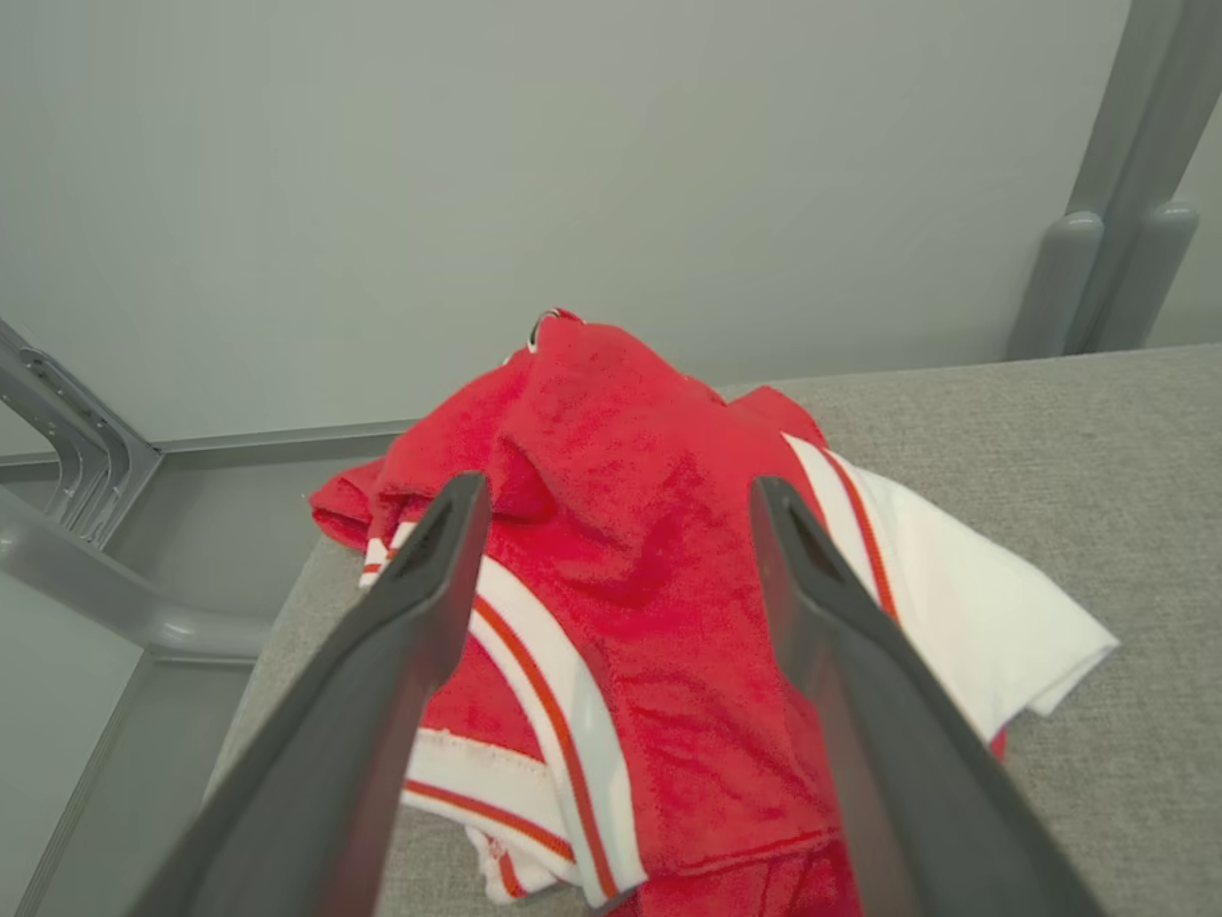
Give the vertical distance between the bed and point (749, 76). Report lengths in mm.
26 millimeters

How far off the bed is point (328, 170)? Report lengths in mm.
19 millimeters

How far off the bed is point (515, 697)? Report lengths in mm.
35 millimeters

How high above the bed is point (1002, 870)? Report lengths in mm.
111 millimeters

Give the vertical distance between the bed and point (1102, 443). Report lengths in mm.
0 millimeters

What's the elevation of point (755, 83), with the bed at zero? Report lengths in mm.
21 millimeters

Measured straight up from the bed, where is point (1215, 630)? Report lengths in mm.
0 millimeters

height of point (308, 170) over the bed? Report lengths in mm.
22 millimeters

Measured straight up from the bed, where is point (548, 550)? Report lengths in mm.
48 millimeters

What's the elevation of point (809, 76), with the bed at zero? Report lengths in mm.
19 millimeters

